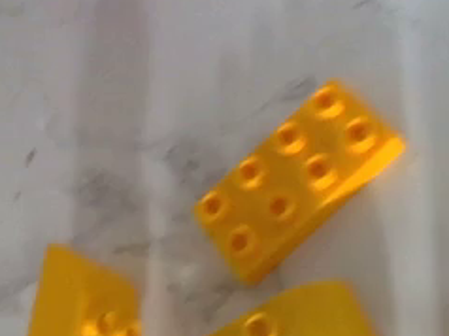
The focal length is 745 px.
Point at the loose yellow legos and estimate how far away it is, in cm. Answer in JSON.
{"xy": [299, 178], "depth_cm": 22.6}
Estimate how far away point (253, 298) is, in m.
0.23
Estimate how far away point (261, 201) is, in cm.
22.9
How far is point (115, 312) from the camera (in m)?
0.24
